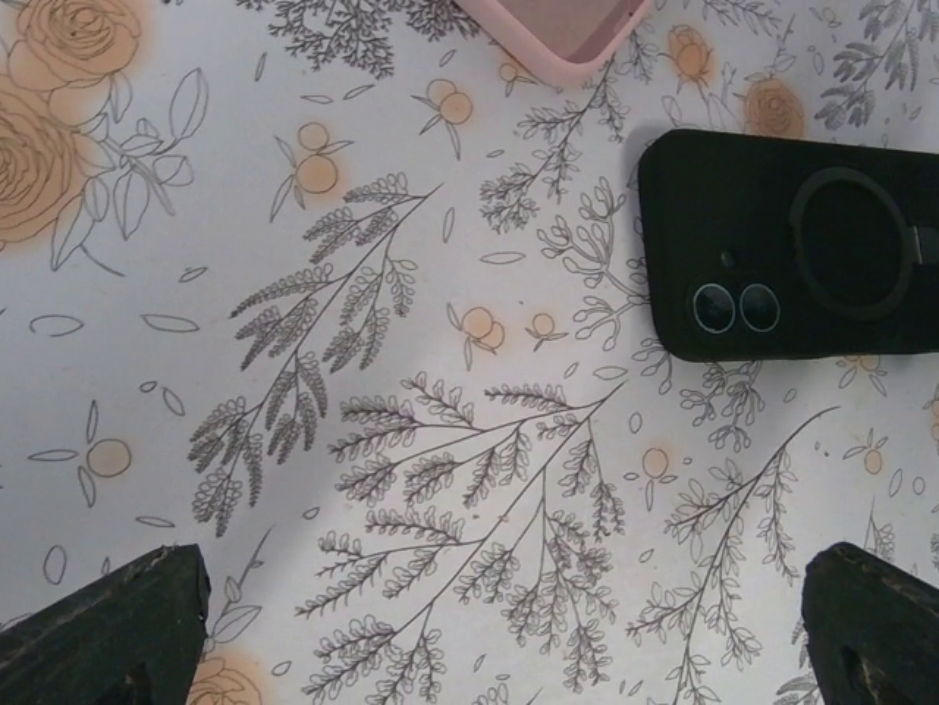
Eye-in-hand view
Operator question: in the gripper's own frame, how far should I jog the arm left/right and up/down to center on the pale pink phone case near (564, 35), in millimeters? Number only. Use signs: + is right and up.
19, 77
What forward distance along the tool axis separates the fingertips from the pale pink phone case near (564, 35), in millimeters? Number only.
155
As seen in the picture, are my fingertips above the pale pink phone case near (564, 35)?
no
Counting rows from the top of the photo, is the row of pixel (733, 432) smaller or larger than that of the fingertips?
smaller
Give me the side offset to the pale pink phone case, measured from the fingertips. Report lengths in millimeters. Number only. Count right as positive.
19
